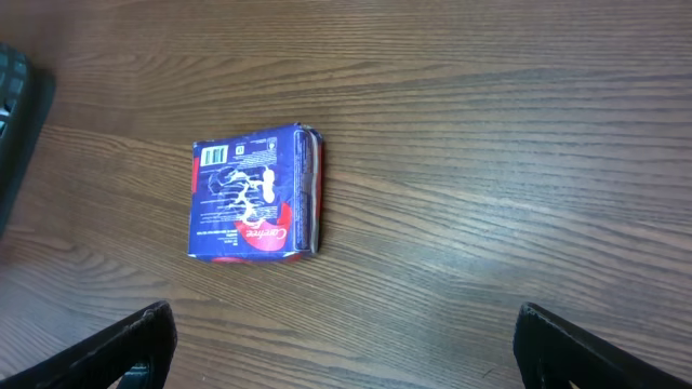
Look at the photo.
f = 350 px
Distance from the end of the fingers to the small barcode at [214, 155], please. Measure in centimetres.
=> The gap is 28.8 cm.
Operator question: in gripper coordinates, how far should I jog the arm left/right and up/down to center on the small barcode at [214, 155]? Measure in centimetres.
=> Go 12.8 cm to the left and 3.8 cm down.
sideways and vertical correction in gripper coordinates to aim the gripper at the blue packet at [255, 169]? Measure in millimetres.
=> In gripper coordinates, pointing the fingers straight at the blue packet at [255, 169] calls for a shift of 81 mm to the left and 42 mm down.
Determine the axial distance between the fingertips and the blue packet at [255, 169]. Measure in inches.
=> The blue packet at [255, 169]: 9.0 in.
